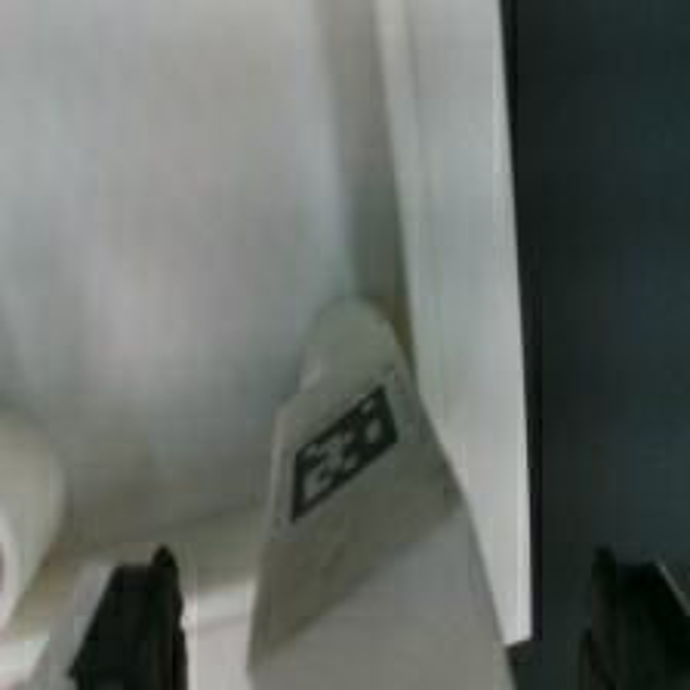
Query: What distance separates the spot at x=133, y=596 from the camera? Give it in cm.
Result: 7.5
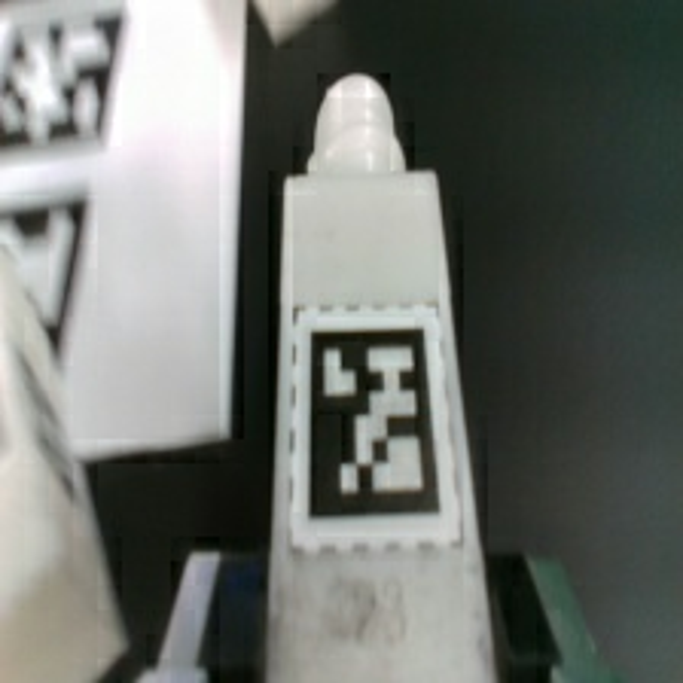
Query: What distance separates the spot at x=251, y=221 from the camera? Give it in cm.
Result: 15.6
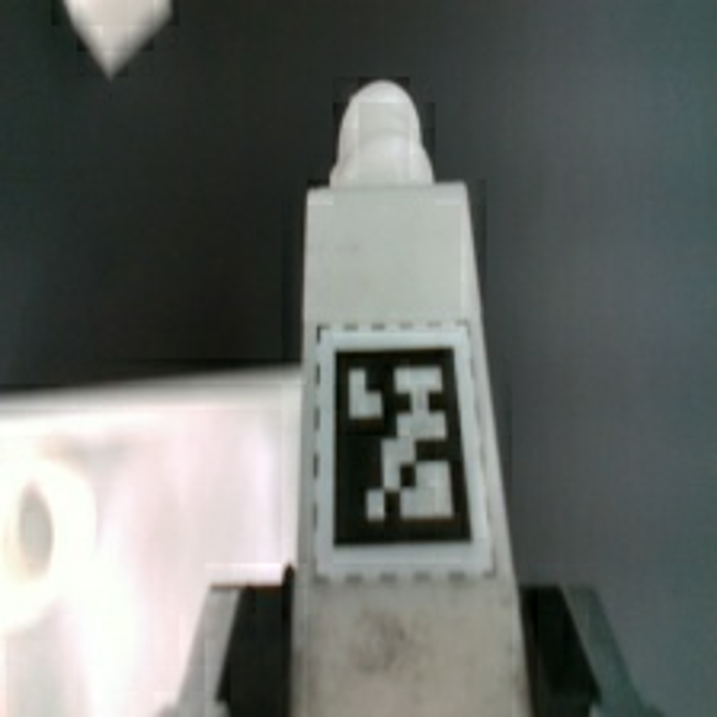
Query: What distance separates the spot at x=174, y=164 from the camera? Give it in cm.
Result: 20.8
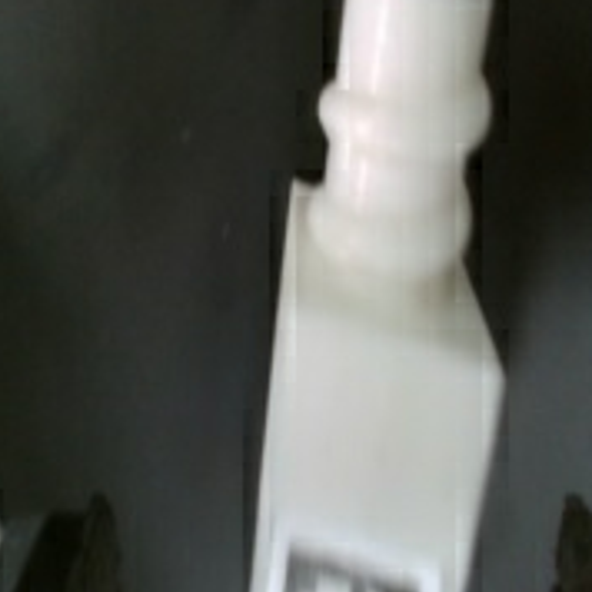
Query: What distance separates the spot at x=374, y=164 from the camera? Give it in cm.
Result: 7.4
